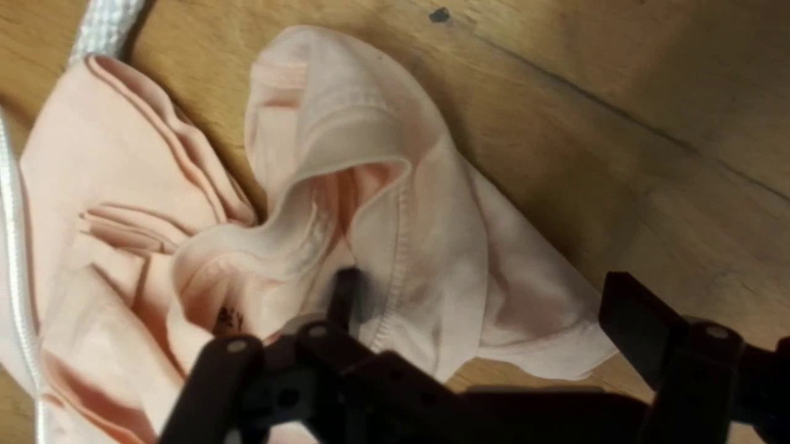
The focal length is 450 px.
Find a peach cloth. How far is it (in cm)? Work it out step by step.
Location: (157, 256)
Edges: (31, 263), (499, 192)
Size in pixels = √((499 - 31)² + (263 - 192)²) = 473 px
True size ≈ 19.0 cm
Distance = focal length × true size / size in pixels = 450 × 19.0 / 473 = 18.1 cm
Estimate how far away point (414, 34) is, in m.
0.151
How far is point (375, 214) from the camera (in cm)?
14.9
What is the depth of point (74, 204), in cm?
17.6
